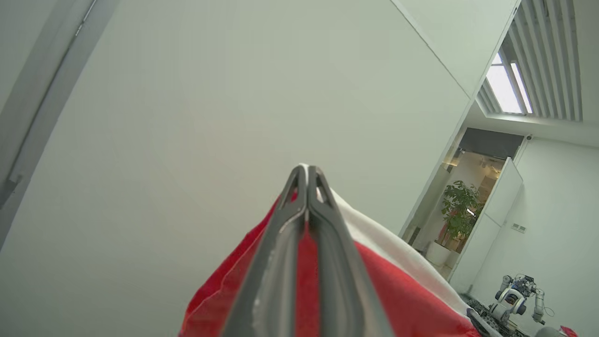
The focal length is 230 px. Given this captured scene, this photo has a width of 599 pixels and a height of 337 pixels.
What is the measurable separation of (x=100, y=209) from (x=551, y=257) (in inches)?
153.17

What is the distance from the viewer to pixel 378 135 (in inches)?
25.44

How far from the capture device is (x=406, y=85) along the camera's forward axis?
649mm

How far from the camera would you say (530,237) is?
8.646 feet

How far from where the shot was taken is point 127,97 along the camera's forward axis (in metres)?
0.386

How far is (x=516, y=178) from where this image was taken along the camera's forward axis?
2812 mm

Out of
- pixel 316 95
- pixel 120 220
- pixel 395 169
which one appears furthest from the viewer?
pixel 395 169

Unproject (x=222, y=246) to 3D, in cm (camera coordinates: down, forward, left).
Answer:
(19.9, 52.7, 18.0)

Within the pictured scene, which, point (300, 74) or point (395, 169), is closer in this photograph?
point (300, 74)

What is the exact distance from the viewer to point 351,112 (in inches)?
23.18

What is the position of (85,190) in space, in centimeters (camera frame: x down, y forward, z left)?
(5.3, 39.2, 38.2)

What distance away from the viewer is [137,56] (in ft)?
1.241

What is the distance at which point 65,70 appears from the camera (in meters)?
0.341

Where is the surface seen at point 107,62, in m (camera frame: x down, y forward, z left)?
(-0.164, 0.362, 0.316)

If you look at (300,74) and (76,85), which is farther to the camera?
(300,74)

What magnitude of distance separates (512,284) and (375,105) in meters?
2.890

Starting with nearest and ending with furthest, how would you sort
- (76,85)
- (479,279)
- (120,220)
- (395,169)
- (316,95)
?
(76,85) → (120,220) → (316,95) → (395,169) → (479,279)

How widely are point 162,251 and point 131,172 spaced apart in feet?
0.597

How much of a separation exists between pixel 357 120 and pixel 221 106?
0.342 meters

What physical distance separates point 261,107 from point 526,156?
13.322 ft

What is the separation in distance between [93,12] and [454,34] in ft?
2.910

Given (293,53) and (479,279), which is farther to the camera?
(479,279)

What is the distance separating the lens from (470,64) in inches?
29.37
